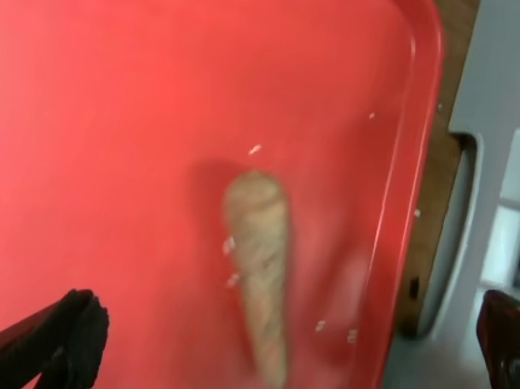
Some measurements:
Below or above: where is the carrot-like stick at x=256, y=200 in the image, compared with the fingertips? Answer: above
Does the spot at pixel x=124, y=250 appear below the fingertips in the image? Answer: no
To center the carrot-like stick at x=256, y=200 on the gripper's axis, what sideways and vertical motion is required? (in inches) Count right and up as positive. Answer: -0.7, -1.0
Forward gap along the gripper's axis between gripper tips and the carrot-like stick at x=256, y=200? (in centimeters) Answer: 10.0
